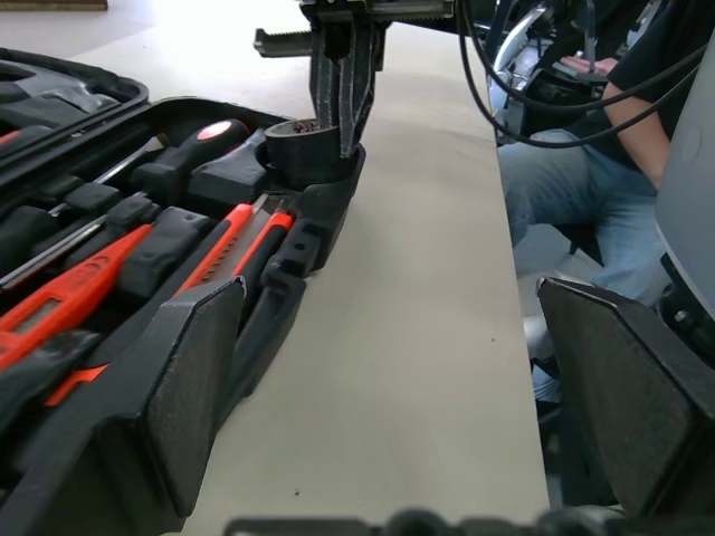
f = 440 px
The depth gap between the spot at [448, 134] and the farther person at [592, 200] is 55.7 cm.
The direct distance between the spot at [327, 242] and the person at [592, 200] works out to 89.7 cm.
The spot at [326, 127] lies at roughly 24.1 cm from the camera.
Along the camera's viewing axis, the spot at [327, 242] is 19.7 cm out.
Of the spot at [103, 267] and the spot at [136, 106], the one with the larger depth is the spot at [136, 106].
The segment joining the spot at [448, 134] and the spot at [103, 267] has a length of 28.9 cm.
